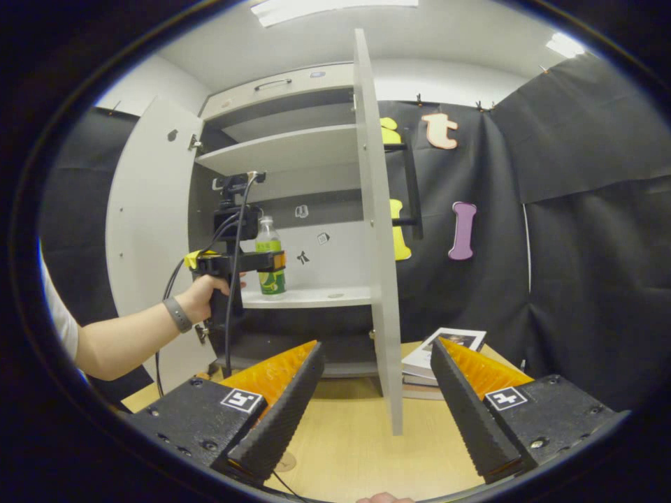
From where the picture was taken, the spot at (x=559, y=290) is about 584 millimeters away.
The distance between the lens and the bottle located at (x=272, y=282) is 557 millimeters.
The spot at (x=337, y=109) sits 566 millimeters from the camera.
